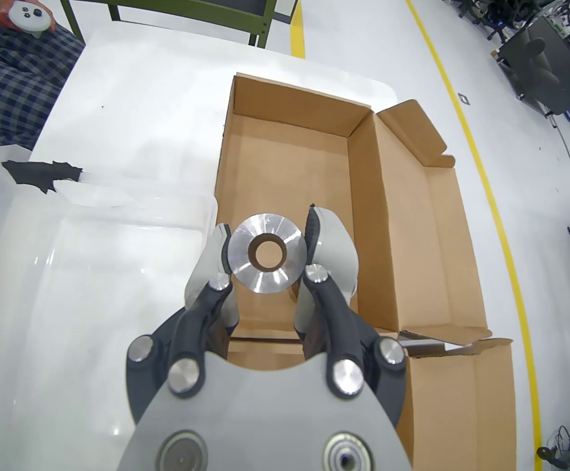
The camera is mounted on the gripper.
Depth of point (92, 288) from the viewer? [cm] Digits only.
23.2
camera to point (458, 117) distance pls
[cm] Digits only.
171.1
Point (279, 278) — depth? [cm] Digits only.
10.9
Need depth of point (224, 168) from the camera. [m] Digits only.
0.285
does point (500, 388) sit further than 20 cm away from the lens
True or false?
true
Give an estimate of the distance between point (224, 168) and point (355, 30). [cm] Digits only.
217.8
